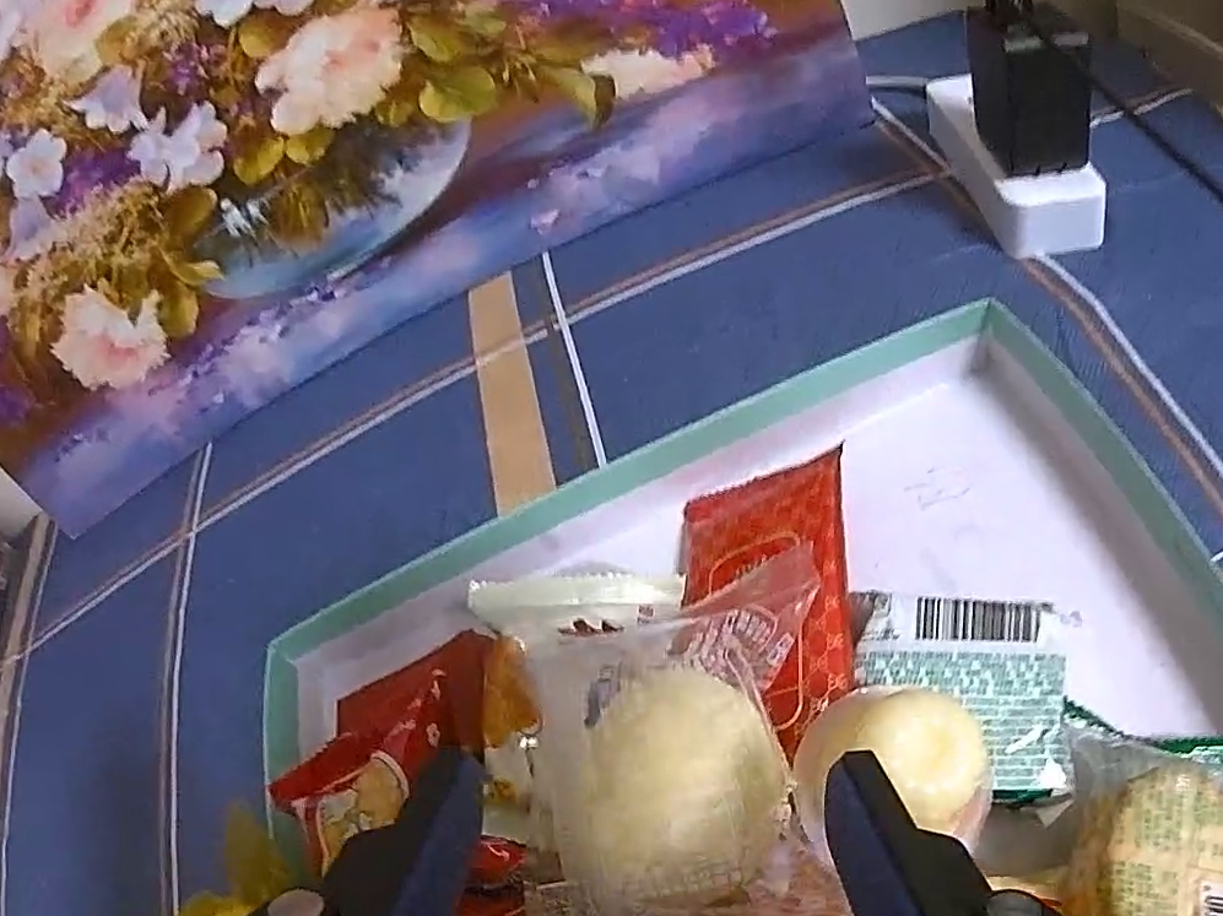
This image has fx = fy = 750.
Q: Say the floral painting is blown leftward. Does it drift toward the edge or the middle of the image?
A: the edge
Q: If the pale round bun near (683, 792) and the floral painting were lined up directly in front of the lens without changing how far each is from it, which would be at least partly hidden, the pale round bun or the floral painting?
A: the floral painting
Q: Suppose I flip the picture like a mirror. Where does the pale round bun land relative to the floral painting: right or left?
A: left
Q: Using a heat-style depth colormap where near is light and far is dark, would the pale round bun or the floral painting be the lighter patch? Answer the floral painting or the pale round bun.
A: the pale round bun
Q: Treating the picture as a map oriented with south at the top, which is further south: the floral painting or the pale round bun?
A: the floral painting
